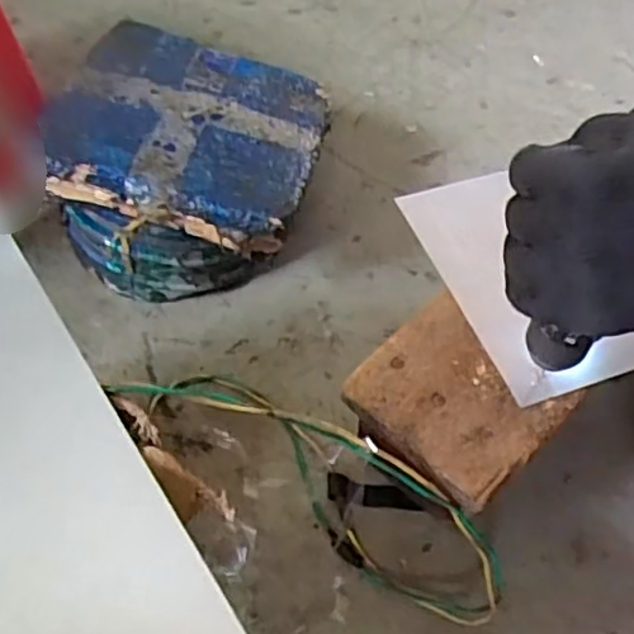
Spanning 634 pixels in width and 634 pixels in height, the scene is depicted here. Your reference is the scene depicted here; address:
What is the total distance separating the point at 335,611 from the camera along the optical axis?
53.0 cm

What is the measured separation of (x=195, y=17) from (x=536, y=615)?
34.24 inches

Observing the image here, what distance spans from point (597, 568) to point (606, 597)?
0.89 inches

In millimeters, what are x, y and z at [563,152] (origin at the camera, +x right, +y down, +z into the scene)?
(111, -74, 330)

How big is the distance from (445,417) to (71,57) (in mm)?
747

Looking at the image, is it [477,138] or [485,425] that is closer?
[485,425]

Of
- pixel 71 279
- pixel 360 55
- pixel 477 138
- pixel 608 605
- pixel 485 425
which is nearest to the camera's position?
pixel 485 425

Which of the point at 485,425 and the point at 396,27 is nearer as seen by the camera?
the point at 485,425

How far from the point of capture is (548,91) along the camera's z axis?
3.081 feet

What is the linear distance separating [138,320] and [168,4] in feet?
1.845

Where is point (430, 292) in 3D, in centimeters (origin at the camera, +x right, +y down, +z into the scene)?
(11.1, -2.4, 72.4)

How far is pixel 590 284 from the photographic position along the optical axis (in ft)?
1.074

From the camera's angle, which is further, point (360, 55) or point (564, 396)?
point (360, 55)

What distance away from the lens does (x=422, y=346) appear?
501 millimetres

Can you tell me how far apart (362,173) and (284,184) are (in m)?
0.215

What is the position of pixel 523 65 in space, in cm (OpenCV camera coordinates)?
(27.1, -33.1, 96.8)

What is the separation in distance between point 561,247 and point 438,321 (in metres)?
0.197

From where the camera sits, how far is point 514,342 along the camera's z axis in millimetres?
501

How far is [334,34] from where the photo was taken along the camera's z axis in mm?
1016

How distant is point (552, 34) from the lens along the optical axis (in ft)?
3.288

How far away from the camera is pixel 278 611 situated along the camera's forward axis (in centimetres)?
53.2

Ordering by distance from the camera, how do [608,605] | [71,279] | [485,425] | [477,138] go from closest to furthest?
[485,425], [608,605], [71,279], [477,138]

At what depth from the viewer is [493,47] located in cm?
99.0
